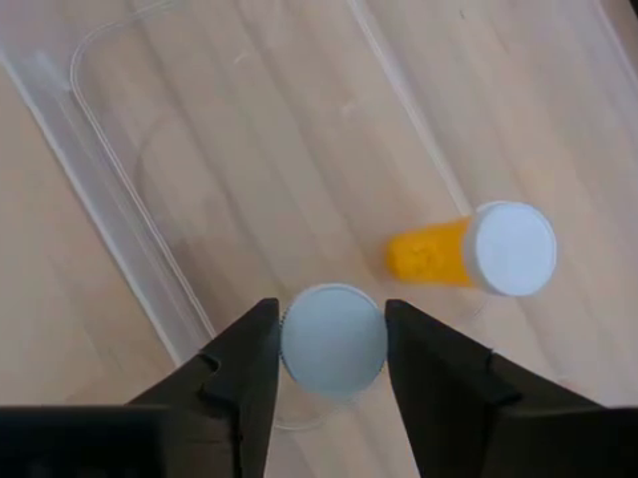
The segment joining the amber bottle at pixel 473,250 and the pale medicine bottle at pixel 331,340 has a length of 0.06 m.
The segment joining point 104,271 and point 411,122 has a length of 0.14 m.
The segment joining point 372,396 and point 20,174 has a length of 0.16 m.
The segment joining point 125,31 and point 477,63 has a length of 0.15 m.
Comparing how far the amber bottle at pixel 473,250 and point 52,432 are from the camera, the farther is the amber bottle at pixel 473,250.
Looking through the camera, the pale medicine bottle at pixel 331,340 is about 0.11 m away.
